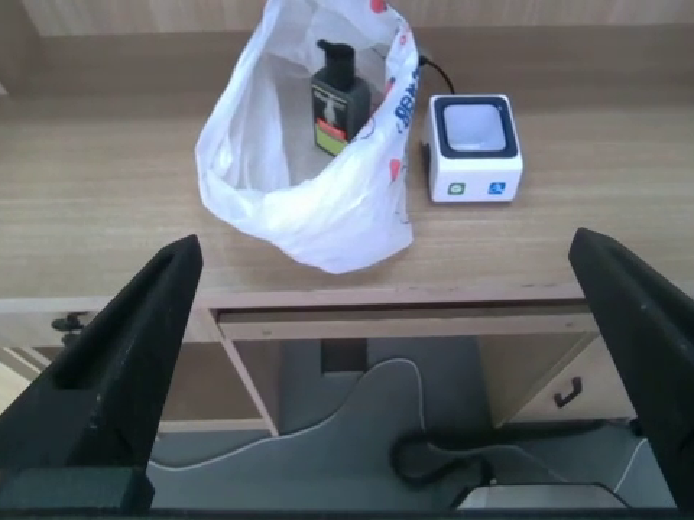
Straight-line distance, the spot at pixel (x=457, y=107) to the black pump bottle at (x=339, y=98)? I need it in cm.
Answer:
14.0 cm.
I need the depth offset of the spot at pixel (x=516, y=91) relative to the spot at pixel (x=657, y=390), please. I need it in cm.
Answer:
58.2 cm.
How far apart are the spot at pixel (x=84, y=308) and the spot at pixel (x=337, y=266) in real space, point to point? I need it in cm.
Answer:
27.0 cm.
